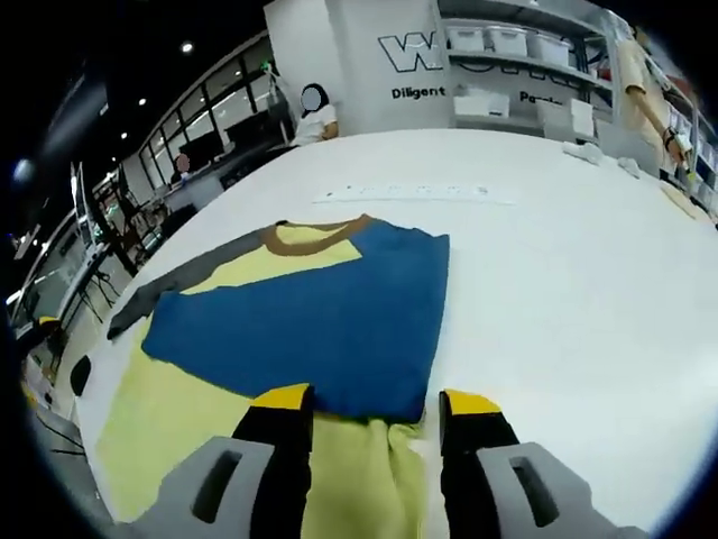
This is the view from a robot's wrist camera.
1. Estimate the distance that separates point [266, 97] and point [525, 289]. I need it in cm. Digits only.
272.9
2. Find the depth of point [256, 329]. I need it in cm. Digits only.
17.2
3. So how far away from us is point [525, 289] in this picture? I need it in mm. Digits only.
158
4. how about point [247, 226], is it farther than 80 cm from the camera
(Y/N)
N
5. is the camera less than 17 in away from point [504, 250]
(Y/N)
Y
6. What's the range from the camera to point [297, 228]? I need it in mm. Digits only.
277
